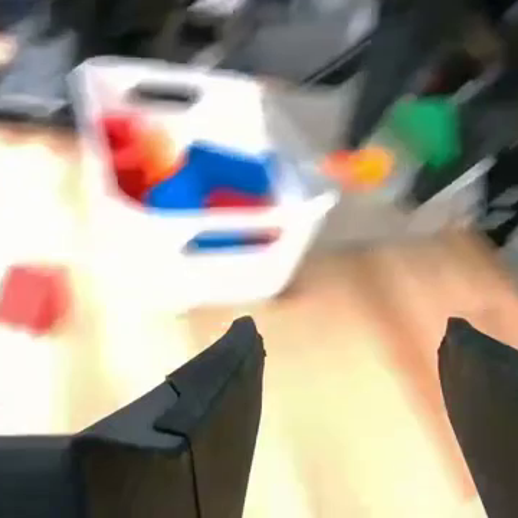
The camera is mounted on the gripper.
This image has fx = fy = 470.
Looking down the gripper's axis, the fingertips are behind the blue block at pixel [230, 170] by 252 mm.
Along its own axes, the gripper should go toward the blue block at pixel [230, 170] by 67 mm to the left and 2 mm up.
